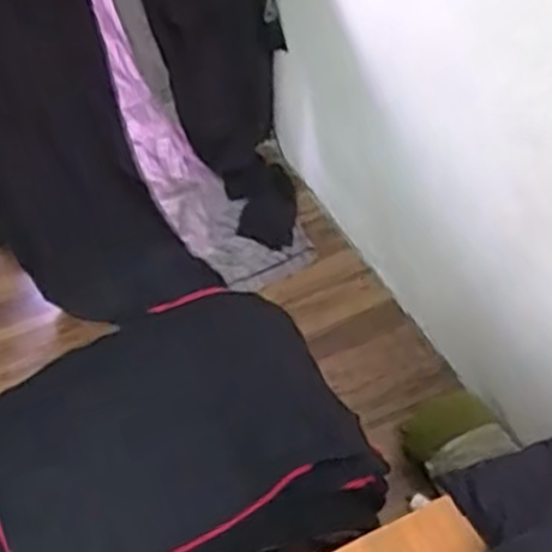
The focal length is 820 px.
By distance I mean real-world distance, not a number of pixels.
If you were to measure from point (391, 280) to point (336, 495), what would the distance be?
107.7 cm

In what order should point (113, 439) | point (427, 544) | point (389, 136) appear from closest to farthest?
point (427, 544), point (113, 439), point (389, 136)

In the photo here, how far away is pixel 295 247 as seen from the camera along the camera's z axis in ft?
6.93

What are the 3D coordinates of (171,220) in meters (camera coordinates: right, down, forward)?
(-0.270, -0.143, 2.121)

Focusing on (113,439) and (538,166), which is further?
(538,166)

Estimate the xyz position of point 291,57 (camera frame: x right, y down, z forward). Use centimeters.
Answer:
(3.9, -57.3, 219.4)

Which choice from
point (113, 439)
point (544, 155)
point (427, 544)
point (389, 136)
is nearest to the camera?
point (427, 544)

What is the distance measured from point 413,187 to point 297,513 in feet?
3.84

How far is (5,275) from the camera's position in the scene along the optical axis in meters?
2.10

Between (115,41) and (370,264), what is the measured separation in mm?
805

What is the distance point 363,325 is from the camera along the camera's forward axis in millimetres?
1989

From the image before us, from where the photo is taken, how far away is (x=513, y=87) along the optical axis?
5.942 ft

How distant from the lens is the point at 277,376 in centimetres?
118.9

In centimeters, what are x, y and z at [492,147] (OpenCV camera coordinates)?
(48.8, -29.0, 188.1)

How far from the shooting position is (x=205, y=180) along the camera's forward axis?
214.3 centimetres

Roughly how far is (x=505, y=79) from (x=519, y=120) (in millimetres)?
92

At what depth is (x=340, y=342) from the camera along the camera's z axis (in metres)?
1.96

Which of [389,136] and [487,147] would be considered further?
[389,136]

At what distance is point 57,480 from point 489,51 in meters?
1.29

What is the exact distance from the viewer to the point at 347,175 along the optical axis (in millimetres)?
2216

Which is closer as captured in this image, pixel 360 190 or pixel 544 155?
pixel 544 155

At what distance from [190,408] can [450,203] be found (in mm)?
1028

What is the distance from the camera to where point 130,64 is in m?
1.91
